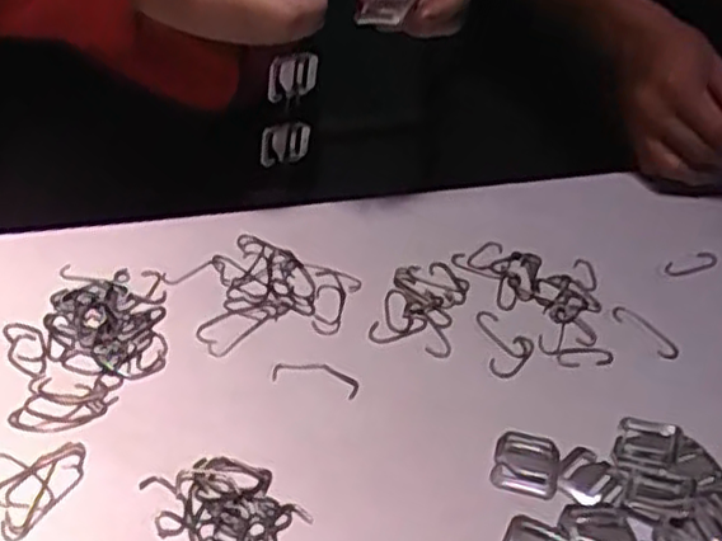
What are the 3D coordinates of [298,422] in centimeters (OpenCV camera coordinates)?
(-3.2, 7.6, 42.7)

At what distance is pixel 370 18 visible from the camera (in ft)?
1.543

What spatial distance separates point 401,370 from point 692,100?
0.981ft

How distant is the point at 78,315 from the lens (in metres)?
0.457

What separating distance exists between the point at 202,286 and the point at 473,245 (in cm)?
17.5

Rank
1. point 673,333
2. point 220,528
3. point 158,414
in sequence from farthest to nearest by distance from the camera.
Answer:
1. point 673,333
2. point 158,414
3. point 220,528

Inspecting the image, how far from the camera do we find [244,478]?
394 millimetres

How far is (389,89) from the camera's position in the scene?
108.0 centimetres

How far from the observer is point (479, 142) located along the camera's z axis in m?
1.017

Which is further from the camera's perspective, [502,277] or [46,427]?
[502,277]

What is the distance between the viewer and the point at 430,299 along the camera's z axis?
0.504m

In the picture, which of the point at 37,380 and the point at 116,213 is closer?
the point at 37,380

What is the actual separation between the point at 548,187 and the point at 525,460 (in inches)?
9.97

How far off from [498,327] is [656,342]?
0.094 metres

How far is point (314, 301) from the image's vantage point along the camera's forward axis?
1.616 ft

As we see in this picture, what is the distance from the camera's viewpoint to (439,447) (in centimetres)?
42.6

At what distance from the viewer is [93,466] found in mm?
389

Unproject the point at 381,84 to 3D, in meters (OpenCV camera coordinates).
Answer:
(0.027, -0.240, 1.091)

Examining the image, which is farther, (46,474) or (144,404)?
(144,404)

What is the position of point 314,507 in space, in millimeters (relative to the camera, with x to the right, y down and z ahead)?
(-21, 109, 391)

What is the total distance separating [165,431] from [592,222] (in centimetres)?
32.5

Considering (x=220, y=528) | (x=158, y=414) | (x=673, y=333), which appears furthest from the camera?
(x=673, y=333)

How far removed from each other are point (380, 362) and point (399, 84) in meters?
0.650
